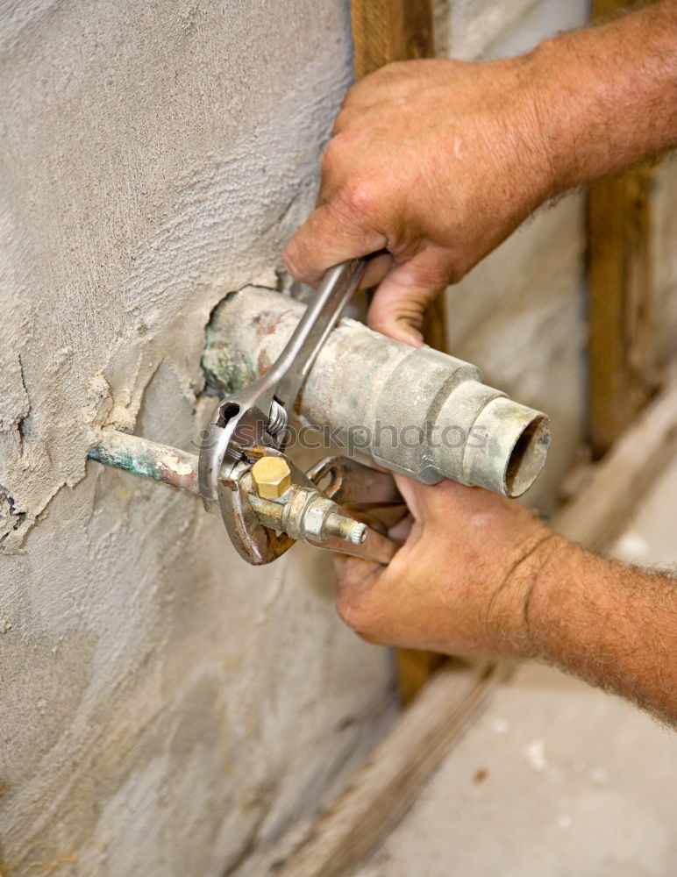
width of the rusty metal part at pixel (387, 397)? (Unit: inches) 2.2 inches, roughly.
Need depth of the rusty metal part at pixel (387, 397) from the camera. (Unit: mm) 695 millimetres from the camera.
